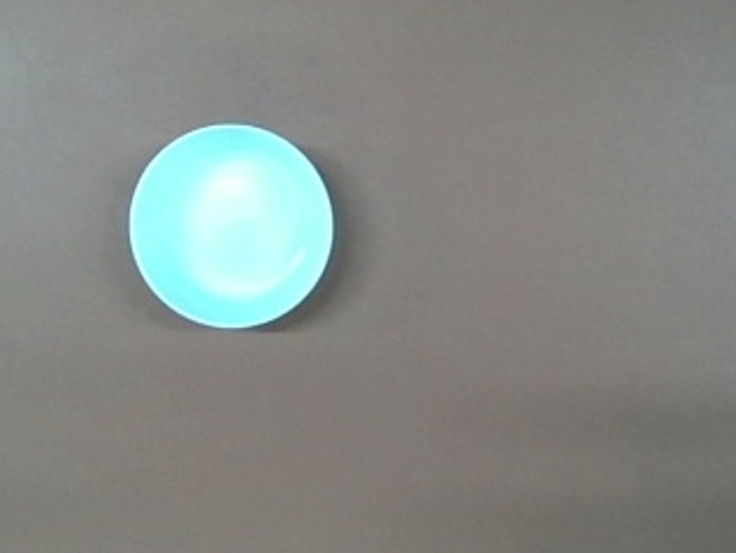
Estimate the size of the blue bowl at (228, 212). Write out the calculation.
Physical size ~ 12.4 cm
Edges: (159, 153), (304, 298)
Size in pixels = sqrt((304 - 159)**2 + (298 - 153)**2) = 205 px
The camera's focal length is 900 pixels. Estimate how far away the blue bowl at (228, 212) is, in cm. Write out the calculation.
Depth = focal length * physical size / size in pixels = 900 * 12.4 / 205 = 54.4 cm
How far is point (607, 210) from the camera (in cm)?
56.8
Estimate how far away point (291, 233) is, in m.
0.572
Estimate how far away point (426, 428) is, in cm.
58.1
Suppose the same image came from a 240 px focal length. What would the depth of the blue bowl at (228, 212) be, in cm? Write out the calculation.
Depth = focal length * physical size / size in pixels = 240 * 12.4 / 205 = 14.5 cm
